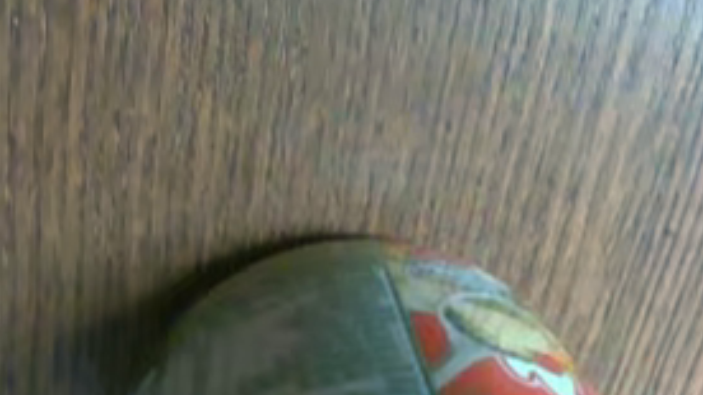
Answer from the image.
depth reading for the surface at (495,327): 9 cm
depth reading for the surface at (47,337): 12 cm
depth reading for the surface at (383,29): 11 cm
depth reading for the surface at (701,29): 11 cm
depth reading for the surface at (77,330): 12 cm
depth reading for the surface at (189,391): 9 cm
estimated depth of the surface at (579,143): 11 cm
